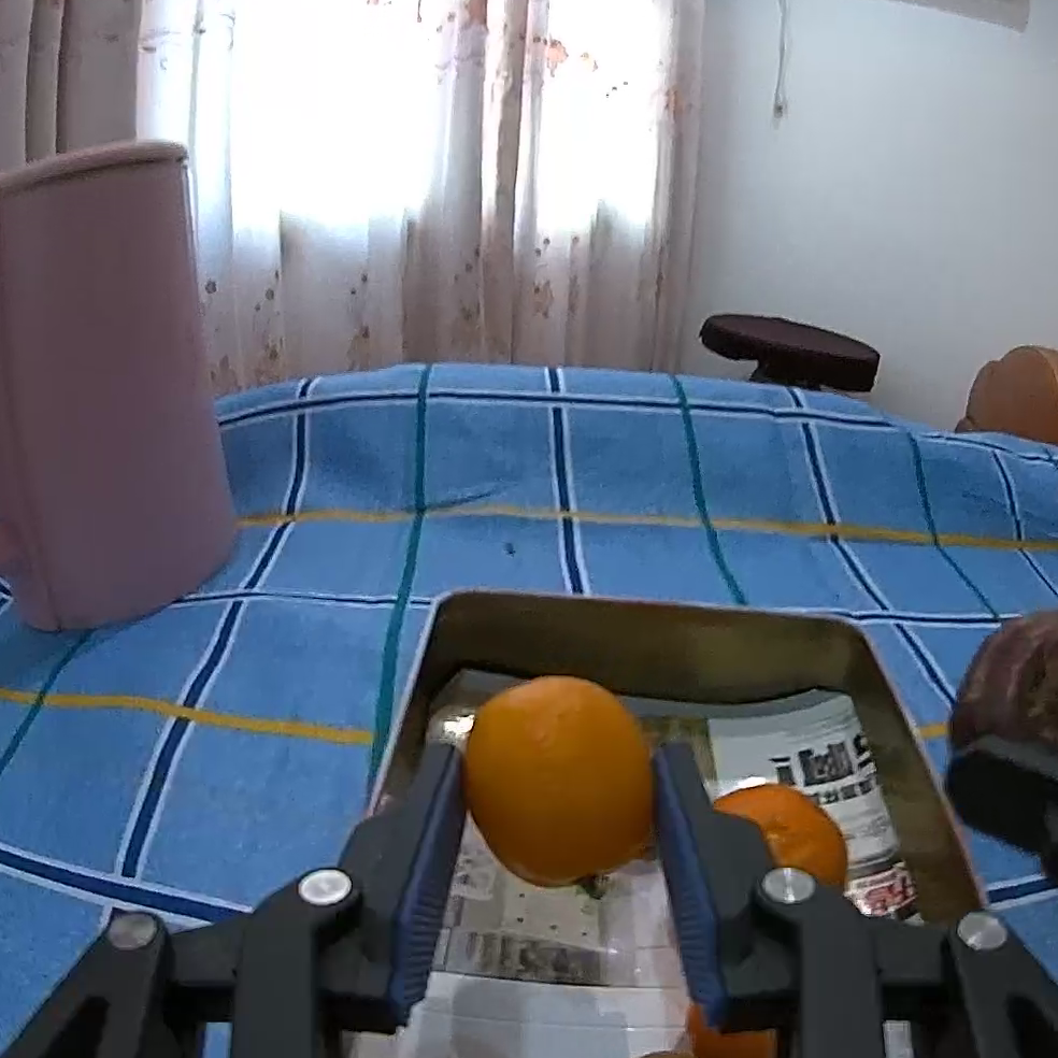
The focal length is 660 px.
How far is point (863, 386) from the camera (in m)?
1.856
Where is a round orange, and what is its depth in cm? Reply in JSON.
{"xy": [555, 756], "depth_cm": 10.7}
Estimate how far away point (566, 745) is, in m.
0.108
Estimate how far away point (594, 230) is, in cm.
174.8
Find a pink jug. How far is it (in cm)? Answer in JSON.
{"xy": [66, 256], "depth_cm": 17.7}
